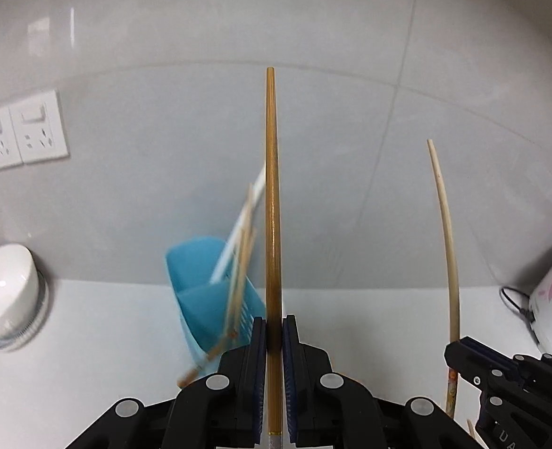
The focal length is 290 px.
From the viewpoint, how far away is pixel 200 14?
0.218 m

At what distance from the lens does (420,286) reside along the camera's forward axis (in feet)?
1.596

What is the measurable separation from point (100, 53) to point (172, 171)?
16.8 cm

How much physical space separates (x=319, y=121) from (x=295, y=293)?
27.6cm

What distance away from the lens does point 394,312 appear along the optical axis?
0.447 meters

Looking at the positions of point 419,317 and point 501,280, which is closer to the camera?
point 419,317

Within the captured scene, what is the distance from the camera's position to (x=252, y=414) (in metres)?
0.064

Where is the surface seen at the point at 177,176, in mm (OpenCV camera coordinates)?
(-115, -58, 326)

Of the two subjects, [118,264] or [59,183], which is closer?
[59,183]

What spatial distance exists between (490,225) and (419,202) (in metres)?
0.175

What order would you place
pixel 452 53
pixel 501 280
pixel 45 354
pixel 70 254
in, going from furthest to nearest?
pixel 501 280, pixel 70 254, pixel 45 354, pixel 452 53

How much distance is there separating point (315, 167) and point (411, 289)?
0.313 meters

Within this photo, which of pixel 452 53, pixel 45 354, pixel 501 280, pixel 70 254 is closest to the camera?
pixel 452 53

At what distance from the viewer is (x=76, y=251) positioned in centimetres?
38.0

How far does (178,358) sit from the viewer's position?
1.139 feet

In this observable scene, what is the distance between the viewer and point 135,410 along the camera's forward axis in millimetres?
58

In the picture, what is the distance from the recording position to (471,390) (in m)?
0.327

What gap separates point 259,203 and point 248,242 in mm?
65

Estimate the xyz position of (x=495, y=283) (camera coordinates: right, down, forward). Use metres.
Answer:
(0.498, 0.117, 0.508)

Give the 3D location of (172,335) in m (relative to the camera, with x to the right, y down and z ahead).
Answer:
(-0.149, 0.156, 0.373)

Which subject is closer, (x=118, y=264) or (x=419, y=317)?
(x=118, y=264)

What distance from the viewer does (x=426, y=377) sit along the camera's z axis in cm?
35.0

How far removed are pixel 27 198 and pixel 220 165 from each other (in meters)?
0.302
